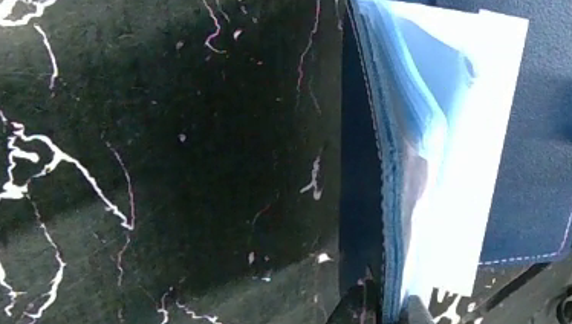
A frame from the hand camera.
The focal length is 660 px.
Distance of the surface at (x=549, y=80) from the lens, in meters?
Close to 0.179 meters.

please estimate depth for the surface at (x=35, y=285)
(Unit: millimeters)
It's 166 millimeters away.

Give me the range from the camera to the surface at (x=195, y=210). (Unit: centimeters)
Estimated at 18.8 centimeters.

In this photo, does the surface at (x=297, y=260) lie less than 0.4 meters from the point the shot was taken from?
Yes

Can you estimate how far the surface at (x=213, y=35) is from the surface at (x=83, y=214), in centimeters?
I get 5.3 centimeters.

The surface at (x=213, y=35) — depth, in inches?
Its depth is about 6.7 inches.

